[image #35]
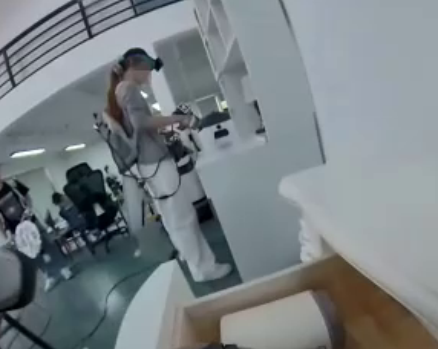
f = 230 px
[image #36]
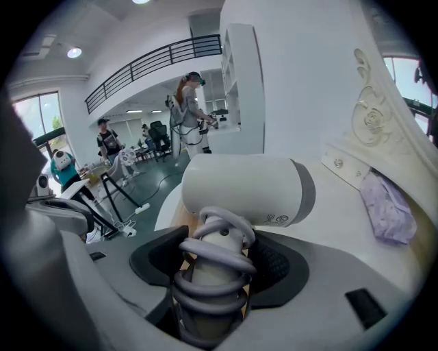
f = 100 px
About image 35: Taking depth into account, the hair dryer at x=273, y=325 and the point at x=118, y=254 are 2739 millimetres apart.
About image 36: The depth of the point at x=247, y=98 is 823 millimetres.
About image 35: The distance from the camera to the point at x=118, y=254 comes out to 2490 millimetres.
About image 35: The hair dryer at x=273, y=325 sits 178 millimetres from the camera.
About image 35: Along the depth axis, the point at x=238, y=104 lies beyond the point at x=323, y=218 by 1431 millimetres.
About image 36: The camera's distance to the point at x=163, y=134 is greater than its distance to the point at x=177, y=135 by 1179 millimetres.
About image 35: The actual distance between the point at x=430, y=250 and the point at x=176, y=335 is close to 228 millimetres.
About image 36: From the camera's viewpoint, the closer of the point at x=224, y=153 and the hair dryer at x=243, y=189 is the hair dryer at x=243, y=189.
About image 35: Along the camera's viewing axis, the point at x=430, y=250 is 116 millimetres out.
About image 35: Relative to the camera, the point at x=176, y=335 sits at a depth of 186 millimetres.
